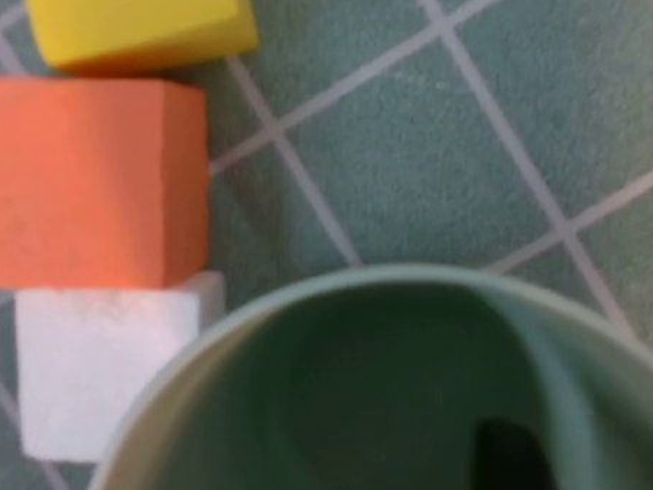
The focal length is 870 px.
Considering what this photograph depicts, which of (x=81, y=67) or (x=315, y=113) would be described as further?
(x=315, y=113)

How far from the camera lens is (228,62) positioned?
0.643ft

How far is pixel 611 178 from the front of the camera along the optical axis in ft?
0.65

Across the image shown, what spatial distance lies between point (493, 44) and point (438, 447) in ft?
0.30

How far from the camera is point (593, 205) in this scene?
0.20 meters

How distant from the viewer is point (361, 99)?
0.20 meters

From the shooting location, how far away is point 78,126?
0.17 metres

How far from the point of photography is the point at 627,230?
199 mm

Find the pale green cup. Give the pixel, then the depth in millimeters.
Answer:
(331, 419), 197 millimeters

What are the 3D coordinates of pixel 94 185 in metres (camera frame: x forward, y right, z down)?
(0.169, -0.045, -0.012)

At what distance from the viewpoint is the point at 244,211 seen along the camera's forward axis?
200 mm

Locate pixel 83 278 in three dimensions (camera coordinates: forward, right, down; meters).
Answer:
(0.168, -0.047, 0.006)

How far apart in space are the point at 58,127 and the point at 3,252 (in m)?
0.03

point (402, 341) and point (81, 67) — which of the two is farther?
point (402, 341)

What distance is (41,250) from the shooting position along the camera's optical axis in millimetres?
167

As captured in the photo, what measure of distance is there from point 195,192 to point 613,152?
0.306 ft

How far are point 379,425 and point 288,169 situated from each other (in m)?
0.06
